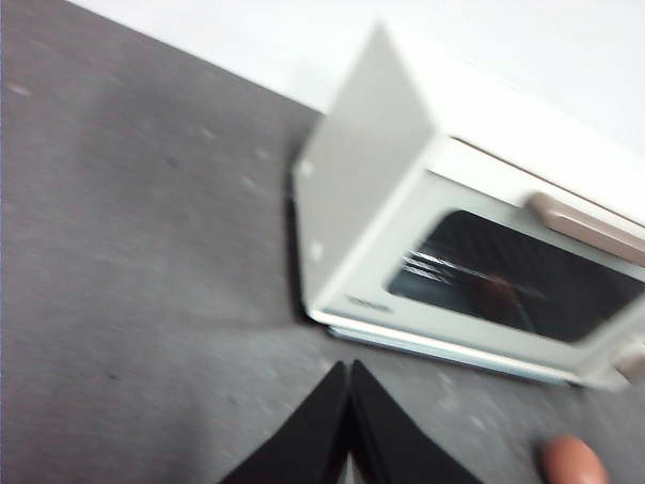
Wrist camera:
Operator: Should someone who says the beige handle appears left of the gripper in the wrist camera view be corrected?
Robot: yes
Operator: Which side of the gripper, left or right, faces away from the beige handle in the camera image?
Robot: left
